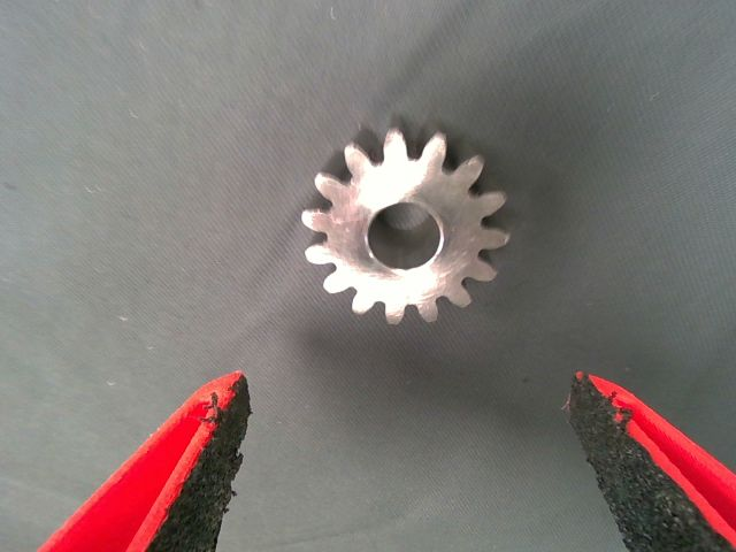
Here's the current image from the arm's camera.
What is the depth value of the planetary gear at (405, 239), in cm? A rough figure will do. approx. 11 centimeters
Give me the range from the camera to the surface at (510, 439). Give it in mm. approx. 147 millimeters
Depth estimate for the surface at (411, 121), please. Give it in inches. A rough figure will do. approx. 4 inches
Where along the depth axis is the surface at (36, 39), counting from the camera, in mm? approx. 101 millimeters
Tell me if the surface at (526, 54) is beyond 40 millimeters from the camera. yes
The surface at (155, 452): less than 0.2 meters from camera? yes
